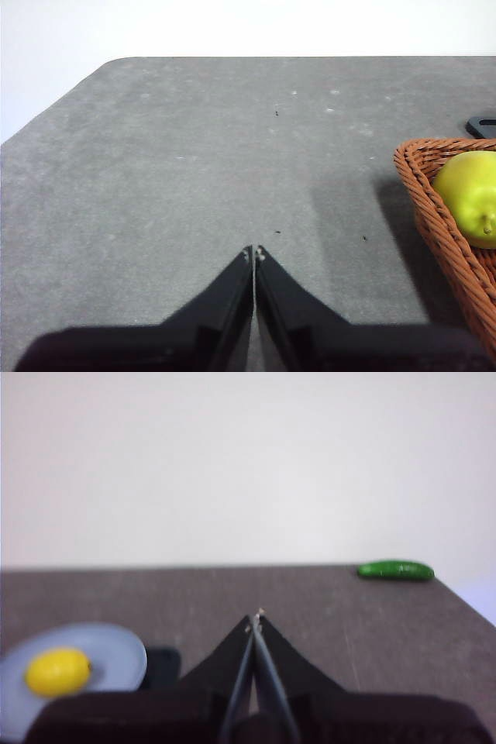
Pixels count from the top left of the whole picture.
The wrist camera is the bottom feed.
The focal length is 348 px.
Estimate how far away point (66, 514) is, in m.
0.747
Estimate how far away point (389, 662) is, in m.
0.536
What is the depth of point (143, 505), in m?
0.756
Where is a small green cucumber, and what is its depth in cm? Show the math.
Position in the image: (395, 570)
Opposite edges: (357, 568), (433, 572)
Size in pixels = √((433 - 357)² + (572 - 568)²) = 76 px
Real size ≈ 16.4 cm
Depth = focal length · real size / size in pixels = 348 · 16.4 / 76 = 75.1 cm
